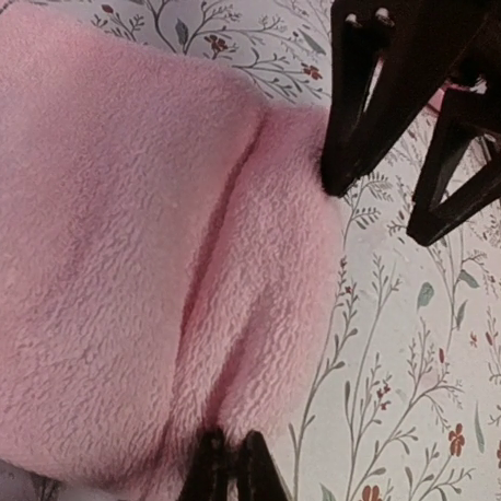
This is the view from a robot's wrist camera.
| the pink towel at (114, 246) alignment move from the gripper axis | Left: 1.3 inches, then up: 1.9 inches. |
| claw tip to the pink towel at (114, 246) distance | 2.5 inches. |
